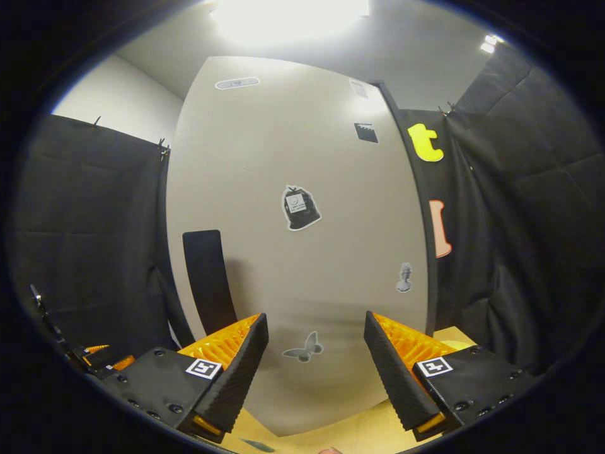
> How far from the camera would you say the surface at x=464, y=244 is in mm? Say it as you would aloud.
Seven hundred thirty-two millimetres.
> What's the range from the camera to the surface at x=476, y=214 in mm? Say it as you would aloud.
Seven hundred eight millimetres.
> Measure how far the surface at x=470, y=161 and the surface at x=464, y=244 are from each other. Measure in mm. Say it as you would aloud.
Four hundred ninety-two millimetres.
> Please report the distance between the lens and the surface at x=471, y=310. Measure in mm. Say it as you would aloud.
Six hundred fifty-one millimetres.
